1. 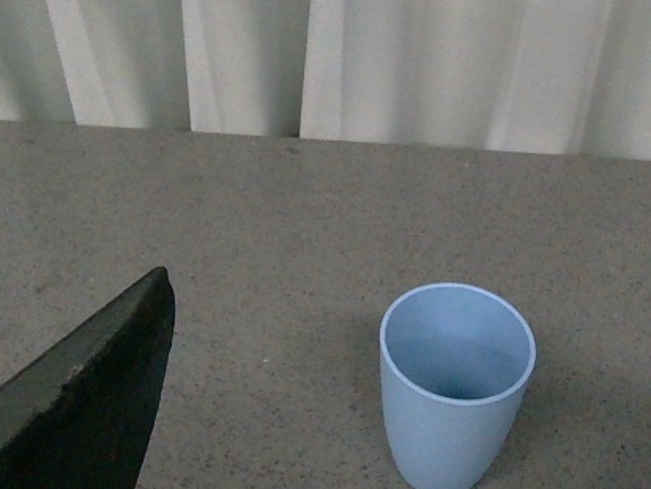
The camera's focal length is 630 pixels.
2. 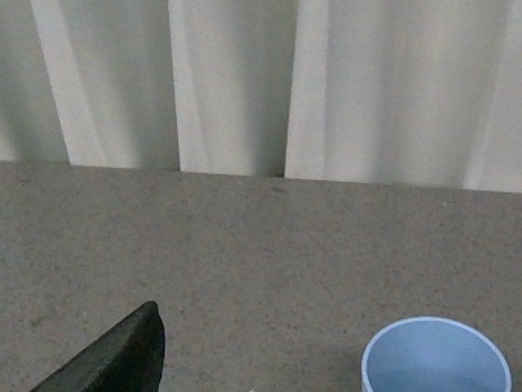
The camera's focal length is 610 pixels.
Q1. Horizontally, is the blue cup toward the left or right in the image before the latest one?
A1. right

